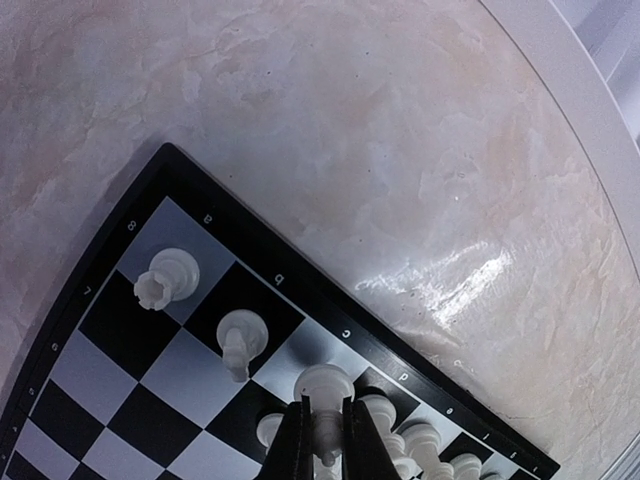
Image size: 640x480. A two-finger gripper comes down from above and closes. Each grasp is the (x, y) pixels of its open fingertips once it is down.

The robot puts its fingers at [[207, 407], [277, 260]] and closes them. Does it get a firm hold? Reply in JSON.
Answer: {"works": true}

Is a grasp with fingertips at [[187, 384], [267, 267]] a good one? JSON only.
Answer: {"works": true}

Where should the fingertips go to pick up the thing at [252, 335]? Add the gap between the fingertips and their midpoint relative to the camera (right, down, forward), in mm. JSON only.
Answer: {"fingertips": [[198, 325], [289, 346]], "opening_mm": 31, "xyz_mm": [-26, 32, 114]}

